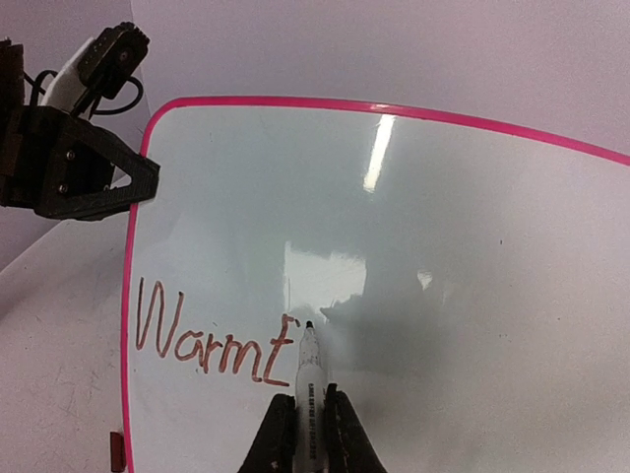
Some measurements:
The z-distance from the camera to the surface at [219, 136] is 17.7 cm.
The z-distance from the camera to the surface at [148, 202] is 18.8 cm.
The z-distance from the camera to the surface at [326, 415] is 7.8 cm.
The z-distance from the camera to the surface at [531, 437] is 14.0 cm.
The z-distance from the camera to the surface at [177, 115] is 18.3 cm.
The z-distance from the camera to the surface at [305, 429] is 7.8 cm.
